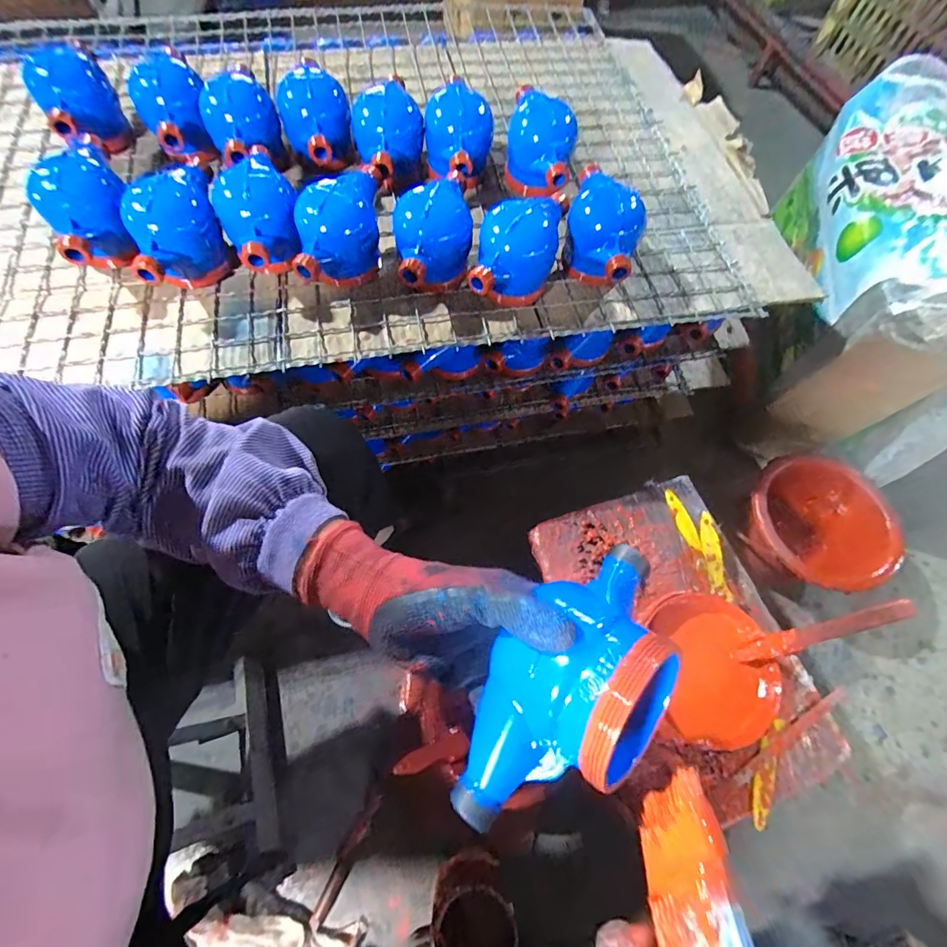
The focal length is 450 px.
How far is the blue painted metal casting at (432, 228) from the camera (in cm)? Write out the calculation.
Edge pixels: (432, 180), (432, 292)
Physical size ≈ 12.3 cm
Size in pixels = 292 - 180 = 112 px
Distance from the camera = focal length × physical size / size in pixels = 450 × 12.3 / 112 = 49.4 cm
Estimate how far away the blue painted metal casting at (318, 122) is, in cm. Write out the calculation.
Edge pixels: (301, 61), (333, 172)
Physical size ≈ 15.1 cm
Size in pixels = √((333 - 301)² + (172 - 61)²) = 116 px
Distance from the camera = focal length × physical size / size in pixels = 450 × 15.1 / 116 = 58.6 cm
